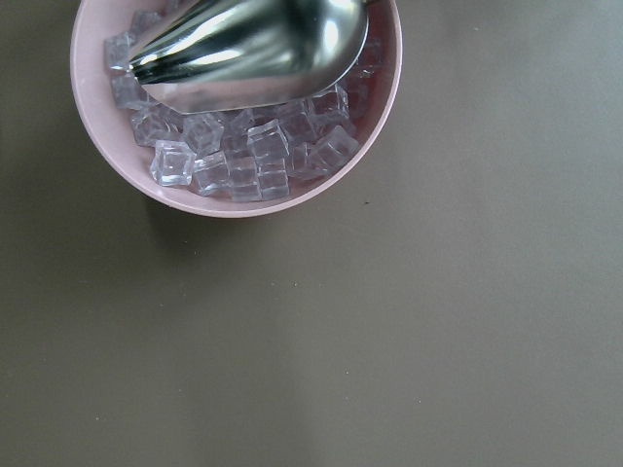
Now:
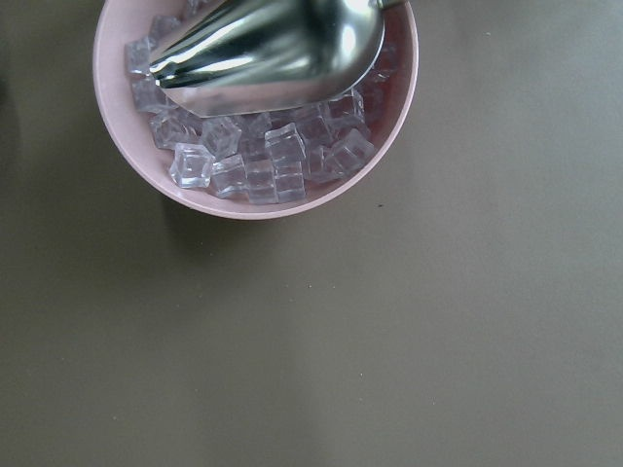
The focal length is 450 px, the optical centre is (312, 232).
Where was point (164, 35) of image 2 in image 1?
[144, 30]
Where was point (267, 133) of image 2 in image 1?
[250, 130]
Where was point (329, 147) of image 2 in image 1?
[313, 144]
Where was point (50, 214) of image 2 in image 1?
[31, 213]
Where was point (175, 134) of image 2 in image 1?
[156, 131]
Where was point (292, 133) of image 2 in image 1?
[275, 130]
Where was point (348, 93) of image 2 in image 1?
[332, 89]
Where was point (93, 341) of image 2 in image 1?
[76, 342]
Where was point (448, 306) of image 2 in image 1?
[435, 305]
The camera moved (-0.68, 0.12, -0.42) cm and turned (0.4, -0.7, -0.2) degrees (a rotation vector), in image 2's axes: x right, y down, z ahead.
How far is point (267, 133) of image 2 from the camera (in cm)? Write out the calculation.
Same point in image 1: (250, 130)
Lens distortion: small
With the camera's turn undone = (250, 130) rotated by (-0.4, 0.7, 0.2) degrees = (256, 133)
Disparity in x = 256 - 267 = -11 px
Pixels from centre = 256 - 312 = -56 px
Depth = (focal length * move right - pixels from centre * move ahead) / disparity = (450 * (-0.68) - (-56) * (-0.42)) / (-11) = (-306 - 23.52) / (-11) = -329.52 / (-11) = 30.0 cm
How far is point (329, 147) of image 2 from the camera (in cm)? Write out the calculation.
Same point in image 1: (313, 144)
Lens distortion: small
With the camera's turn undone = (313, 144) rotated by (-0.4, 0.7, 0.2) degrees = (319, 147)
Disparity in x = 319 - 329 = -10 px
Pixels from centre = 319 - 312 = 7 px
Depth = (focal length * move right - pixels from centre * move ahead) / disparity = (450 * (-0.68) - 7 * (-0.42)) / (-10) = (-306 - (-2.94)) / (-10) = -303.06 / (-10) = 30.3 cm
